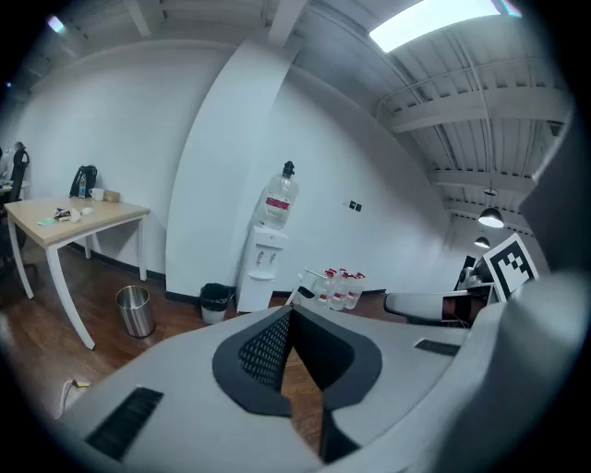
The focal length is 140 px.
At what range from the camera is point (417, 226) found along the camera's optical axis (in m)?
2.529

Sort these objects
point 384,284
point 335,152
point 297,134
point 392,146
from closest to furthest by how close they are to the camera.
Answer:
point 297,134, point 335,152, point 392,146, point 384,284

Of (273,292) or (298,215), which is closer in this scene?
(298,215)

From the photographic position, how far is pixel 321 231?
1.624 m

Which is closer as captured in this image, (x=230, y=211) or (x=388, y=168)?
(x=230, y=211)

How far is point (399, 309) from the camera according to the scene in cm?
12.6

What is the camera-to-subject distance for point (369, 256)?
2069mm

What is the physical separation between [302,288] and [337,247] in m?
0.705

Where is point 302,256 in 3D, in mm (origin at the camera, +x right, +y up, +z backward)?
(115, -279, -1612)

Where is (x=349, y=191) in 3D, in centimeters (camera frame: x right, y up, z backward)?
(71.4, 51.6, -163.6)

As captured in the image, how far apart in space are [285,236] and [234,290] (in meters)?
0.892

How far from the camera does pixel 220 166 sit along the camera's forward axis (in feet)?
2.978

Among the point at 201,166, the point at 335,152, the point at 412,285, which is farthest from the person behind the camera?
the point at 412,285

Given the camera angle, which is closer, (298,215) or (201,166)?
(201,166)

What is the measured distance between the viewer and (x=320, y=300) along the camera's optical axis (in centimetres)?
156.8

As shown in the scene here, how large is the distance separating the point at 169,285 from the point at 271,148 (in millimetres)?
1579

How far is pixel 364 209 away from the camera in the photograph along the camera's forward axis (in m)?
1.792

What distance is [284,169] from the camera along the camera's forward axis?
1.172m

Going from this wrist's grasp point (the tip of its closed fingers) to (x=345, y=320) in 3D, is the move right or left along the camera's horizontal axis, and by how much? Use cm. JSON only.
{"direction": "right", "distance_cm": 2.7}

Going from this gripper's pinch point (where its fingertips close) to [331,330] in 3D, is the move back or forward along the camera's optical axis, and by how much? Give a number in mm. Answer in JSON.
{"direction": "back", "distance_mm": 43}

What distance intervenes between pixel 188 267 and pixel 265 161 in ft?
3.836

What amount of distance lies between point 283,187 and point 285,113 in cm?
84.1

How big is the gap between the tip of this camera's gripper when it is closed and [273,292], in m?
1.658

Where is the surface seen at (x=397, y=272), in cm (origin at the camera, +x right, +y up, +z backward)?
(233.6, -88.0, -260.8)

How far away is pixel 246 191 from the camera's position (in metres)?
1.233

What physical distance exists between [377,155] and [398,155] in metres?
0.609

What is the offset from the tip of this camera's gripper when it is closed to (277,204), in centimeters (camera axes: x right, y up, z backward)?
(-13.2, 28.3, -100.5)
